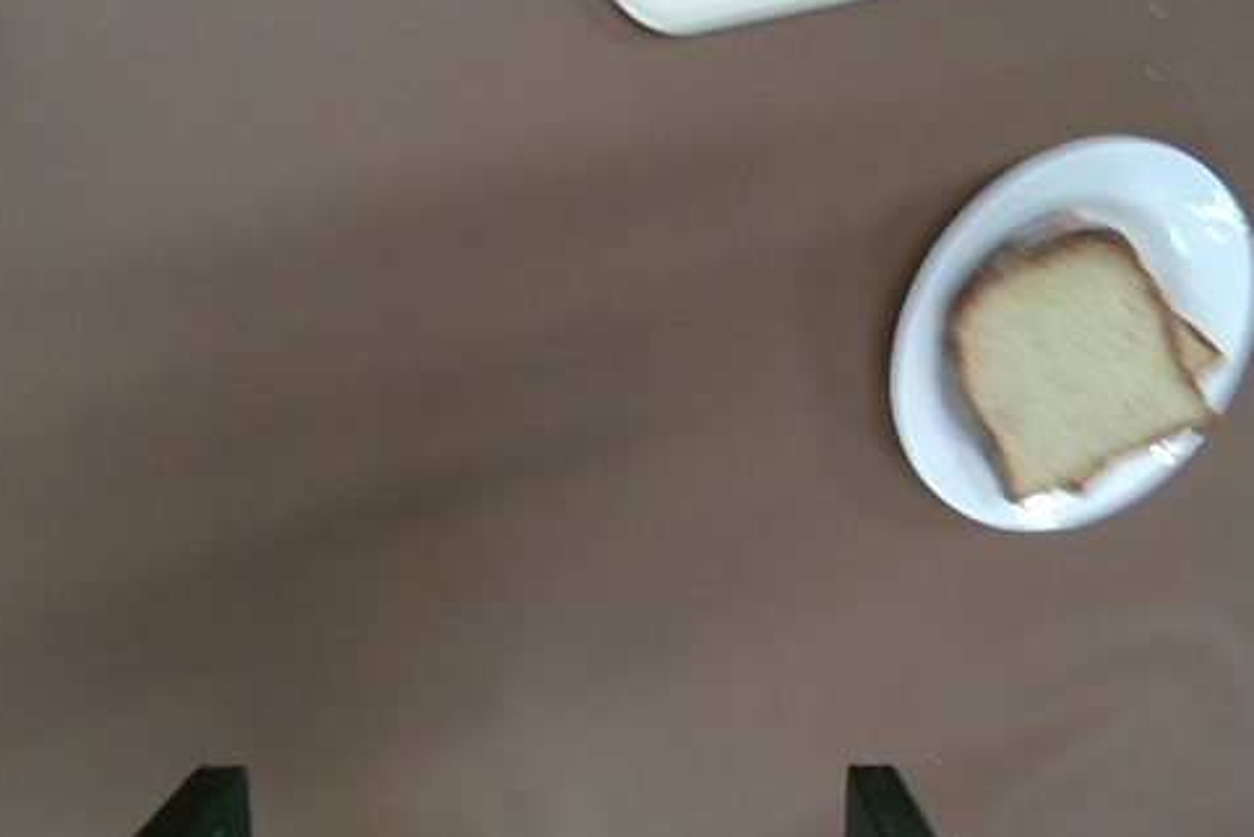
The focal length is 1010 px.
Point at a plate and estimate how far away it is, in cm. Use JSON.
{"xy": [1143, 186], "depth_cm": 52.2}
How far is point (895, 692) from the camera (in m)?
0.644
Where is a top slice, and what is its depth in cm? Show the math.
Pixel: (1072, 379)
Opposite edges: (970, 403), (1172, 318)
Apparent size = √((1172 − 970)² + (403 − 318)²) = 219 px
True size ≈ 10.5 cm
Depth = focal length × true size / apparent size = 1010 × 10.5 / 219 = 48.4 cm
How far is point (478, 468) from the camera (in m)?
0.518
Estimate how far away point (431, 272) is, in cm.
47.7
